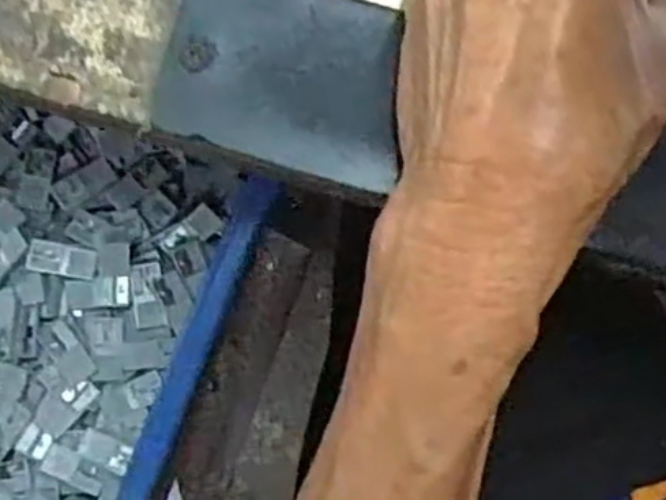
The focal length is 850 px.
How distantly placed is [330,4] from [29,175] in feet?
0.683

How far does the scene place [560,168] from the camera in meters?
0.183

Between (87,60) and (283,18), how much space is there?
2.33 inches

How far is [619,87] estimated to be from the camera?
0.611 feet

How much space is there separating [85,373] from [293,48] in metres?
0.205

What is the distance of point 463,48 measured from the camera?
19.0 centimetres

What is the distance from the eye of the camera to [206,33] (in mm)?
237

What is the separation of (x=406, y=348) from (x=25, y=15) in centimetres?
14.9

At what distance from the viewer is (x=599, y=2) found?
0.586 ft

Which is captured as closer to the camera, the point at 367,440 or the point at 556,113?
the point at 556,113

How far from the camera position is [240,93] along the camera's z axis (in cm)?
23.6

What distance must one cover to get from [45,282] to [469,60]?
0.254 metres

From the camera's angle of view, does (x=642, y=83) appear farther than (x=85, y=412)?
No

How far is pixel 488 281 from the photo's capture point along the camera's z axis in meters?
0.187

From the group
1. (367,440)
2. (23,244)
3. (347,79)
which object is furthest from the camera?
(23,244)

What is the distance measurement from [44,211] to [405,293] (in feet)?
0.780

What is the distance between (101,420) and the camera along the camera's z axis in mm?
384

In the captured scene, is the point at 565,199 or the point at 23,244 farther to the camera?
the point at 23,244

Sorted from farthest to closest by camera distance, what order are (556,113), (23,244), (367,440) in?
(23,244)
(367,440)
(556,113)

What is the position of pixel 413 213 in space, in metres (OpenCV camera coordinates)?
(0.019, -0.009, 0.202)

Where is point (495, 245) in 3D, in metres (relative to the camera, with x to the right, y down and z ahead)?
(0.036, -0.001, 0.186)

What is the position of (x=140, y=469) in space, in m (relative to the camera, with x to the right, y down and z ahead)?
(-0.075, 0.086, 0.345)

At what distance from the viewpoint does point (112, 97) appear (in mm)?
246
